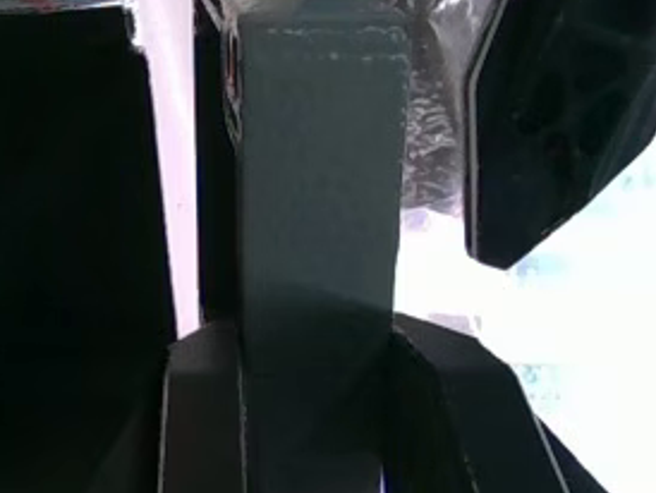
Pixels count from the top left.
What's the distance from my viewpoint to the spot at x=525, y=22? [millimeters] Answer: 141
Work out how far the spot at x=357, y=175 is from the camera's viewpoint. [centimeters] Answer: 8.9
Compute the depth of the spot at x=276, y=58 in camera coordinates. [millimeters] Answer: 85
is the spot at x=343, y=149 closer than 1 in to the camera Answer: No
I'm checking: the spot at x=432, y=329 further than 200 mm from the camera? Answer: No
